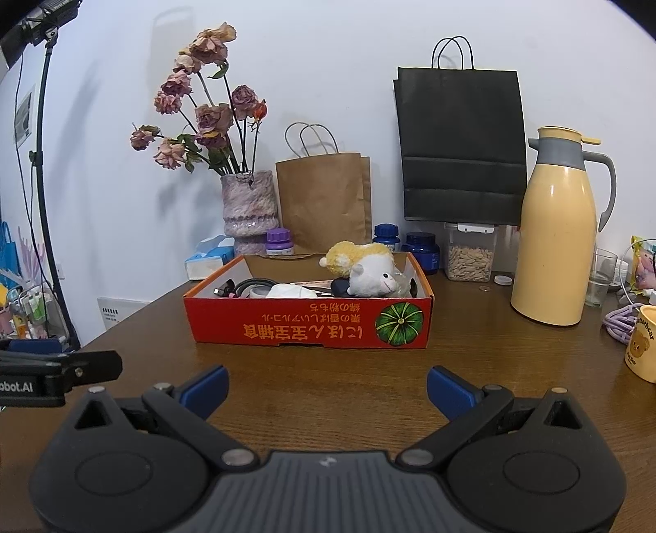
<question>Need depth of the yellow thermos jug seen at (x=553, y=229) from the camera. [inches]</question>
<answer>13.9in</answer>
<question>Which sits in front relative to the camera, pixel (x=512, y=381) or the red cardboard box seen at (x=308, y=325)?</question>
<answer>Pixel (x=512, y=381)</answer>
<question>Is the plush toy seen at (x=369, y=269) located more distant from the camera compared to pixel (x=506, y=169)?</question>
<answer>No</answer>
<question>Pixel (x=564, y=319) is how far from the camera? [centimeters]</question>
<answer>37.7cm</answer>
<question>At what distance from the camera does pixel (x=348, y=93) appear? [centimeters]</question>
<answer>60.0cm</answer>
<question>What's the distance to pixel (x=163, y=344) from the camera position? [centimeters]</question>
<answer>41.1cm</answer>
